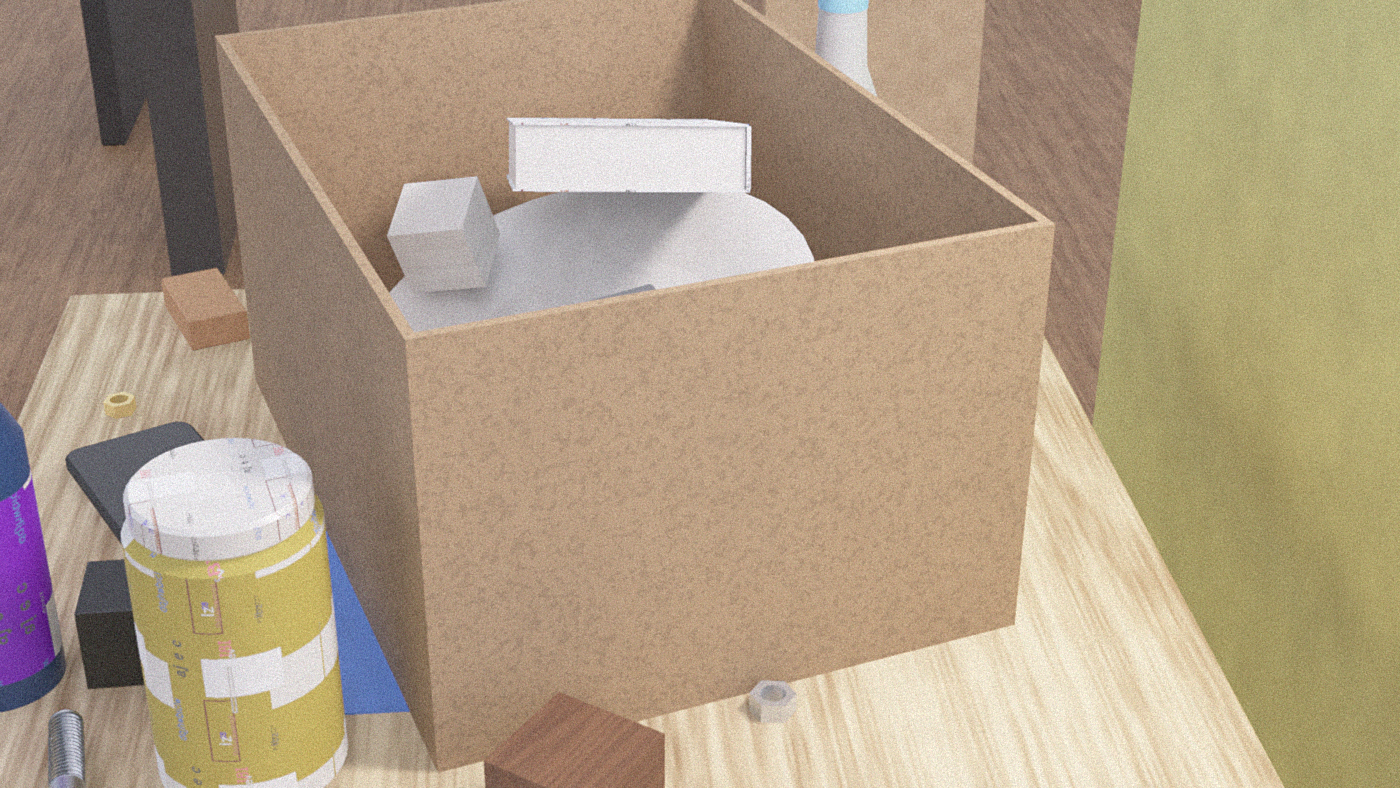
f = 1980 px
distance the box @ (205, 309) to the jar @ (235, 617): 19 inches
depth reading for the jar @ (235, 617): 32 inches
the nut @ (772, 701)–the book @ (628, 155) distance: 11 inches
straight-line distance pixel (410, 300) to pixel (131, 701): 11 inches
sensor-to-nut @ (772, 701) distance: 36 inches
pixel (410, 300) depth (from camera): 43 inches
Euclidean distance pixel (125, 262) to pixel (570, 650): 98 inches
